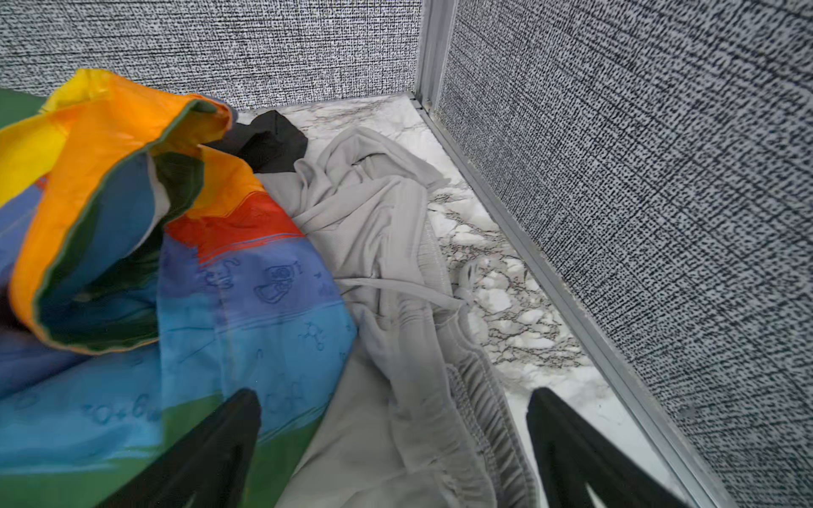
In 3D, how far are the fingertips from the plain grey garment near (416, 441)? Answer: 10.1 cm
Should you shift left or right to be lined up with the black garment near (269, 143)? Answer: left
In the eye-in-hand camera, how far vertically is the black garment near (269, 143) from the gripper's approach line? Answer: up 3.9 cm
What advance is still needed to bring the fingertips level with the black garment near (269, 143)? Answer: 26.5 cm
